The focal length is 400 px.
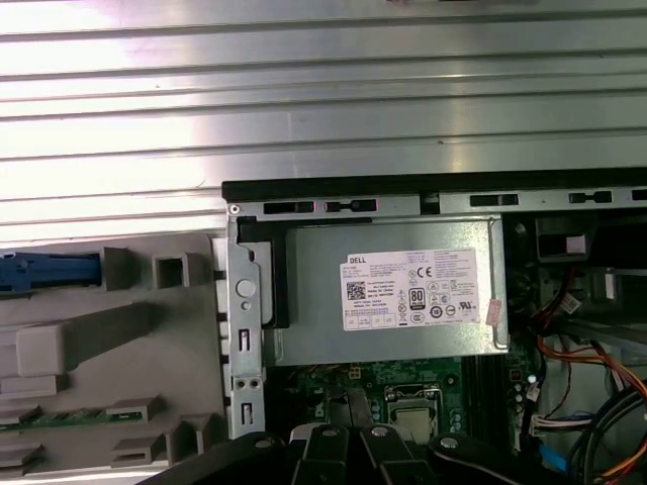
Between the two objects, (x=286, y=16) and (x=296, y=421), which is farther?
(x=286, y=16)

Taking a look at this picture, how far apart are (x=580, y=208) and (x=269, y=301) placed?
0.580 feet

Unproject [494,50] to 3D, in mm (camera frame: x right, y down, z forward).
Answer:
(169, -196, 392)

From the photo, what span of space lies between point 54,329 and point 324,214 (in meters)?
0.172

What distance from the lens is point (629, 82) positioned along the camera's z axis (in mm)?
393

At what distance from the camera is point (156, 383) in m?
0.368

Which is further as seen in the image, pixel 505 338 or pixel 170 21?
pixel 170 21

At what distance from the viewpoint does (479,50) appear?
1.284 ft

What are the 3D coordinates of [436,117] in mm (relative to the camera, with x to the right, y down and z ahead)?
(110, -127, 388)

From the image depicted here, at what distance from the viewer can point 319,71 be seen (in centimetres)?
38.7

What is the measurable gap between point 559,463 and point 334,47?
0.418m

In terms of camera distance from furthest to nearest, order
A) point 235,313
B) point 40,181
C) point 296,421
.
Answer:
point 40,181, point 296,421, point 235,313

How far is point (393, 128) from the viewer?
38.7 centimetres

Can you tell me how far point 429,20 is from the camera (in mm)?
391

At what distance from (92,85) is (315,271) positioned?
32.1 centimetres

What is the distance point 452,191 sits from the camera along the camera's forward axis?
0.706 feet

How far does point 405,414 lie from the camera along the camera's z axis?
353mm

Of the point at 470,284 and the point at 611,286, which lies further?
the point at 611,286

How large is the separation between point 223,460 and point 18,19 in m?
0.480

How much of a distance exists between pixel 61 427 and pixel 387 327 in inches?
13.12

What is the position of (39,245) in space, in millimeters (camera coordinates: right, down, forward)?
(-270, -2, 376)

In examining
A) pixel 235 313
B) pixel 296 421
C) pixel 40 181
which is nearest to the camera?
pixel 235 313

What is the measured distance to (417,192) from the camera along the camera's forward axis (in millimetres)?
214
